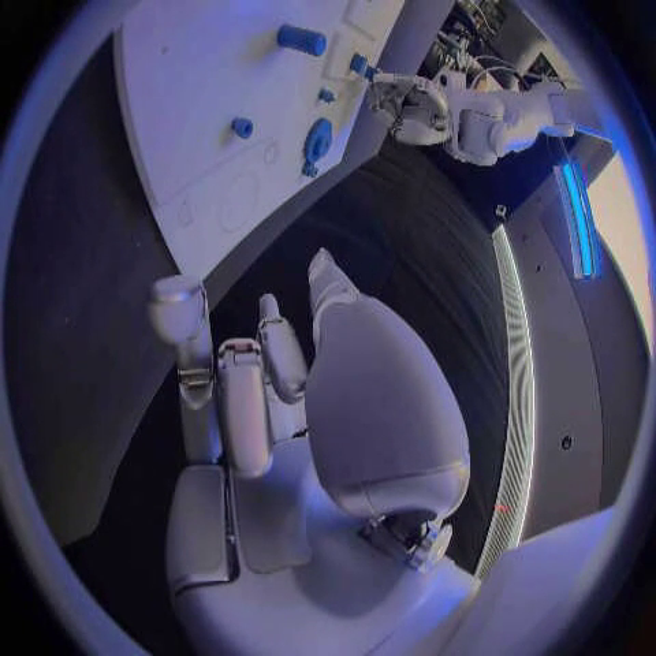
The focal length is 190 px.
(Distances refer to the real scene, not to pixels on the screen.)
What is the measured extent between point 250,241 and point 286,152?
12.3cm

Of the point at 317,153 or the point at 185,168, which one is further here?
the point at 317,153

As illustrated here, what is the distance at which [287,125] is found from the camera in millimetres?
163

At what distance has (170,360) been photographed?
20.9 cm

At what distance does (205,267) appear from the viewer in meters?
0.194

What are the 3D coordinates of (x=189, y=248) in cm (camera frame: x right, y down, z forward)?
(-13.6, -6.5, 15.1)

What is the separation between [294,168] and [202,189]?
15.8cm

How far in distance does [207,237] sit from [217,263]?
0.159 feet

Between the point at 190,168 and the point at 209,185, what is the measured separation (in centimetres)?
3.0

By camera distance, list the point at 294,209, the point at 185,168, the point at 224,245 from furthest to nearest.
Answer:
the point at 294,209, the point at 224,245, the point at 185,168

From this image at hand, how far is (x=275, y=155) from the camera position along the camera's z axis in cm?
18.3

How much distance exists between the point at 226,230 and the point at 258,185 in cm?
6.1

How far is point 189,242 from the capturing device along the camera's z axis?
0.486ft

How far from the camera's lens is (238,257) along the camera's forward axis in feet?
0.860

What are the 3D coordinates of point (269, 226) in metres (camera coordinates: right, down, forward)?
(-0.093, -0.142, 0.296)

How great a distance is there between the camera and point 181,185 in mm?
103

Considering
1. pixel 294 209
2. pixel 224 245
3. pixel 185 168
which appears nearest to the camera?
pixel 185 168

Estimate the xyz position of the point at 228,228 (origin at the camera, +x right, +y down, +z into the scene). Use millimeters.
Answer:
(-115, -97, 196)

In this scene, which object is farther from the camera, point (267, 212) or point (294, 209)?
point (294, 209)

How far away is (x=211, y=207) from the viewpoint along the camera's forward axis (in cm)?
14.9

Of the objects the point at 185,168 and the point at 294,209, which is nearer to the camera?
the point at 185,168

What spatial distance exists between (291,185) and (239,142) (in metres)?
0.143

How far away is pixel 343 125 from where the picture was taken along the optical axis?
26.3 centimetres
